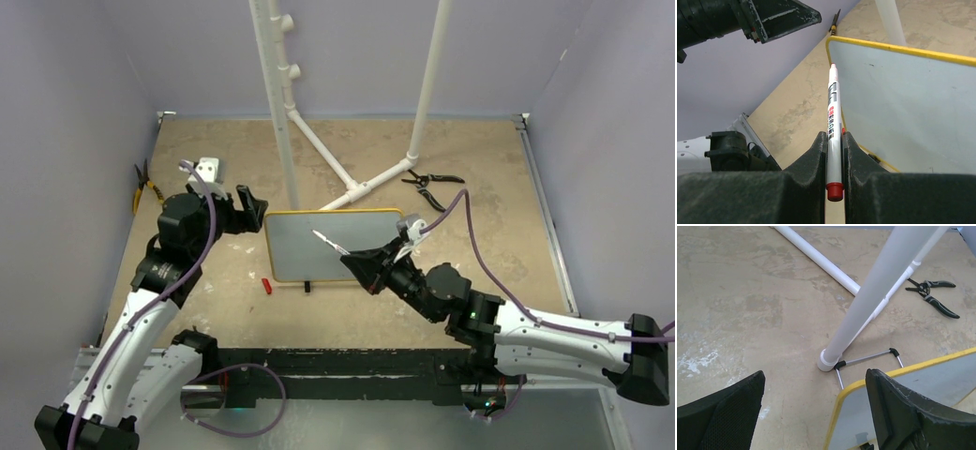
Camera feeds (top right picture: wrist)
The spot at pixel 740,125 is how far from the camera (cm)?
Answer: 70.0 cm
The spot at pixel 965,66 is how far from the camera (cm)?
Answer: 16.5 cm
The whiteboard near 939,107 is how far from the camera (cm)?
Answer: 20.5 cm
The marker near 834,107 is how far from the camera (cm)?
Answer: 15.6 cm
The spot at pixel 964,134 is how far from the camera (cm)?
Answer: 19.7 cm
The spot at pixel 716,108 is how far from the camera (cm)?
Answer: 67.3 cm
